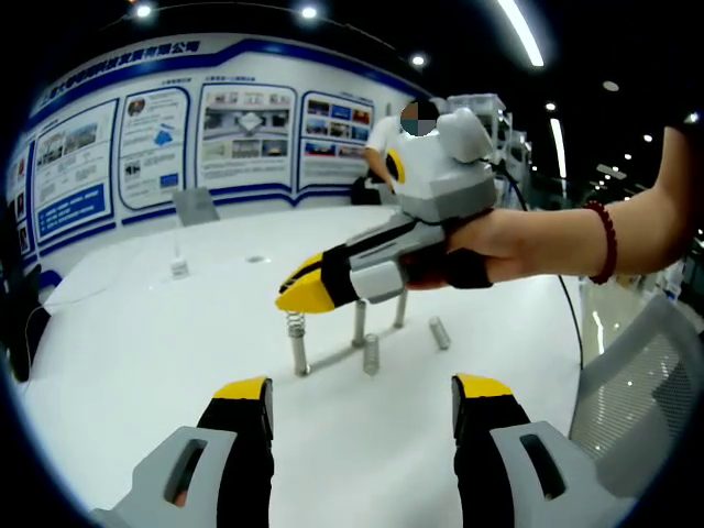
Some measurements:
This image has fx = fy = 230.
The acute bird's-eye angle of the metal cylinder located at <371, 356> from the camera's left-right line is 88 deg.
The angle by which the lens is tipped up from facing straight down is 68 deg.
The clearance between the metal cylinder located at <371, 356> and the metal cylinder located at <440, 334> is 2.9 inches.
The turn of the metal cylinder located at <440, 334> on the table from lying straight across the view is 88 deg.
